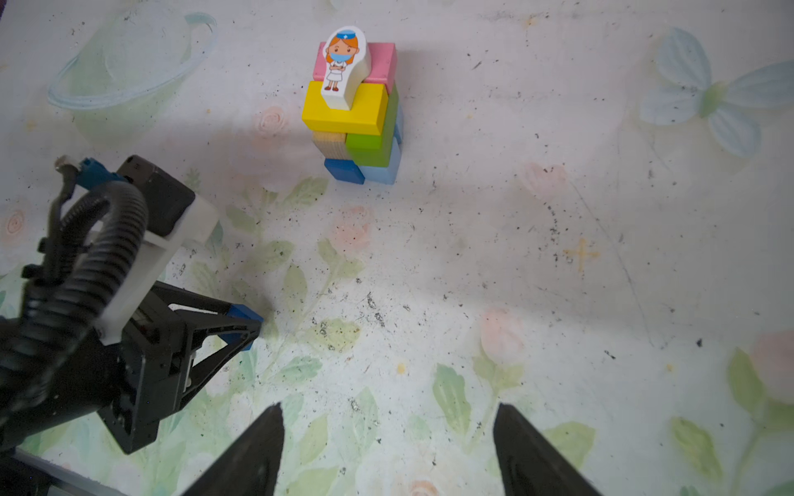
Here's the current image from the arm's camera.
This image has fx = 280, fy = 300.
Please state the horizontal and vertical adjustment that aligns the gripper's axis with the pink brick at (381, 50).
Move the gripper 0.3 cm left and 12.5 cm up.

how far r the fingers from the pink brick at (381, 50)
Looks like 22.4 cm.

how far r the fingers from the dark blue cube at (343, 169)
Looks like 20.6 cm.

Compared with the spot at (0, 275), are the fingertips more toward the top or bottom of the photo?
The fingertips are closer to the bottom edge than the spot at (0, 275).

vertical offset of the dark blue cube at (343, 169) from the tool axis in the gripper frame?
It's 4.4 cm up.

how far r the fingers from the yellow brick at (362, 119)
Looks like 18.0 cm.

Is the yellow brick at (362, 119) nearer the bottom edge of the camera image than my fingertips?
No.

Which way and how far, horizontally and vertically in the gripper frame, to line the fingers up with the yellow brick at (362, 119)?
Shift 1.7 cm left and 8.3 cm up.

